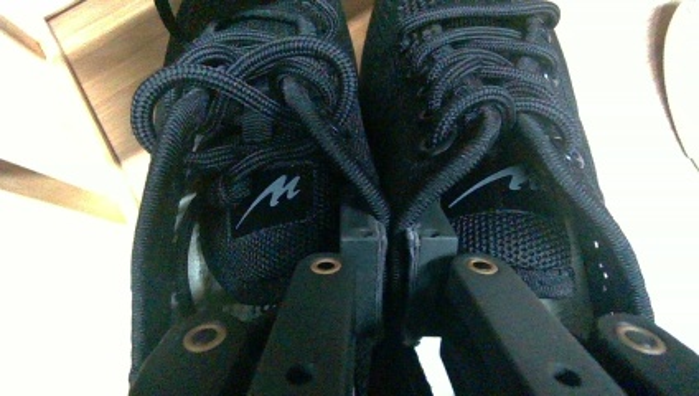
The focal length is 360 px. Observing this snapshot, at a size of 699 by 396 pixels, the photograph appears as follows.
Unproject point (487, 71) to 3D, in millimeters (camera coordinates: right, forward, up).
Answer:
(37, 95, 34)

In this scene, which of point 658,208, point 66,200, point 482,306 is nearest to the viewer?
point 482,306

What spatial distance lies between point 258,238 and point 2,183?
4.58 inches

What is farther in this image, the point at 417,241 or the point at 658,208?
the point at 658,208

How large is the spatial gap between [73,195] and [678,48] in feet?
1.124

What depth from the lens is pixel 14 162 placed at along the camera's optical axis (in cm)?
14.6

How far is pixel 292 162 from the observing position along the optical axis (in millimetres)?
94

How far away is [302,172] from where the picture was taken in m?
0.095

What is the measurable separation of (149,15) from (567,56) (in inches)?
10.75

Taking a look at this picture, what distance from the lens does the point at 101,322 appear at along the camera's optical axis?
19.7cm

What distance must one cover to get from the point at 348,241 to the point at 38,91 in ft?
0.861

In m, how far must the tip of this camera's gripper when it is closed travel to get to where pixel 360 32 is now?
0.159

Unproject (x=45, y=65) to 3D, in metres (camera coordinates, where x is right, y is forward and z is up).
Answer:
(-0.199, 0.233, 0.087)

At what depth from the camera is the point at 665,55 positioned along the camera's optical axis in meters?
0.212

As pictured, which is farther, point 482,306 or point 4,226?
point 4,226

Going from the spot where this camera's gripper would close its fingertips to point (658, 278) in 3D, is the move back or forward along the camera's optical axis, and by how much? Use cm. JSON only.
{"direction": "forward", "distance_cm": 6.8}

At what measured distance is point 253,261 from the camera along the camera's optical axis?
0.092 m

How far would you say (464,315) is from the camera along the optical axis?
0.216ft

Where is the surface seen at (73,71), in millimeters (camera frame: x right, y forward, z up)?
(-182, 233, 83)

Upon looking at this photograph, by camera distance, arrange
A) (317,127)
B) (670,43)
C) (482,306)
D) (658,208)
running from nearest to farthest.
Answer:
(482,306), (317,127), (658,208), (670,43)

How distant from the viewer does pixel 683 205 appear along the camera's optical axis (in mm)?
190

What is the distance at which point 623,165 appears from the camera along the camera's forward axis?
0.198 meters

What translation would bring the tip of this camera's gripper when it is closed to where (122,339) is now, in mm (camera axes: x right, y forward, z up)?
(-133, 79, -69)

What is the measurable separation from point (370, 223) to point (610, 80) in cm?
21.4

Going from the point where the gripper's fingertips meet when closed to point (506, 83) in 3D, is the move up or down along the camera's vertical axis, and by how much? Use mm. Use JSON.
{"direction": "up", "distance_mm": 38}

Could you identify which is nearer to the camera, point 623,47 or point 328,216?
point 328,216
